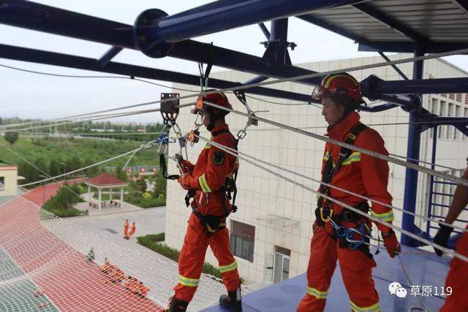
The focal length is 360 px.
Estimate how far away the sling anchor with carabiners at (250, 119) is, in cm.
244.5
